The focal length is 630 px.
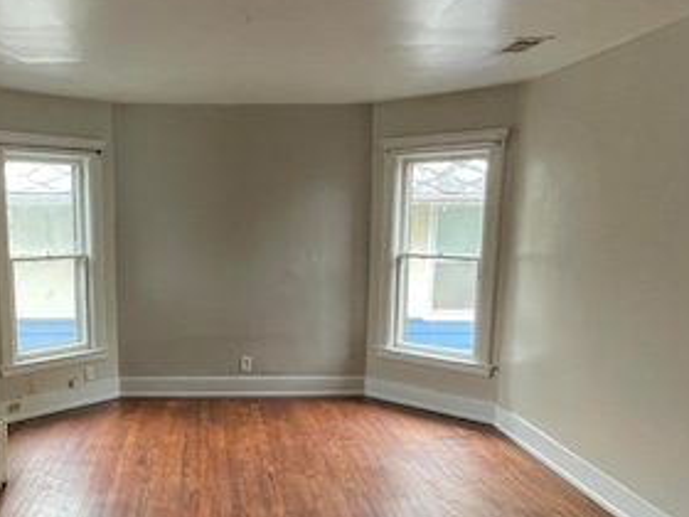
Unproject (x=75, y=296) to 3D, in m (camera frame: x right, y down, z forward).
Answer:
(-2.22, 0.31, 4.75)

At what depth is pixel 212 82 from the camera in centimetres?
422

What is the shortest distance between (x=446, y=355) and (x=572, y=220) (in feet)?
5.01

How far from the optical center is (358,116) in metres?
5.46

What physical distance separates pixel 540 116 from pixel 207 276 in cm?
268

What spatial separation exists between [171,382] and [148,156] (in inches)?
76.5

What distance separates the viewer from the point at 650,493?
3.37 meters

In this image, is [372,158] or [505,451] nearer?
[505,451]

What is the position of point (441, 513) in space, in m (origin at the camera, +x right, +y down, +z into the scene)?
(0.48, 1.37, 3.40)

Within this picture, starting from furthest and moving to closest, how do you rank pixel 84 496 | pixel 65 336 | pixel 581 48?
pixel 65 336, pixel 581 48, pixel 84 496

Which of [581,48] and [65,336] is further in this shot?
[65,336]

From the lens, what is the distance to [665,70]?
3405mm

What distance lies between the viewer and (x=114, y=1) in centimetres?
250

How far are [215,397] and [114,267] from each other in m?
1.43

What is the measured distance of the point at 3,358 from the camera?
414cm

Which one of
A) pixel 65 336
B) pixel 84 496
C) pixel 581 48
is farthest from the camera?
pixel 65 336

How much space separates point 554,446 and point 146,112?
3.85 metres

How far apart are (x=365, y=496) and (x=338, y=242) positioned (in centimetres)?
243

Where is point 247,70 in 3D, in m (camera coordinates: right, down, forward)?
(-0.63, -1.12, 3.87)

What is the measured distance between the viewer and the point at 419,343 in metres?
5.43

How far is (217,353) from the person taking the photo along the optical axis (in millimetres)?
5303

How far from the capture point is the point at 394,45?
11.5 feet
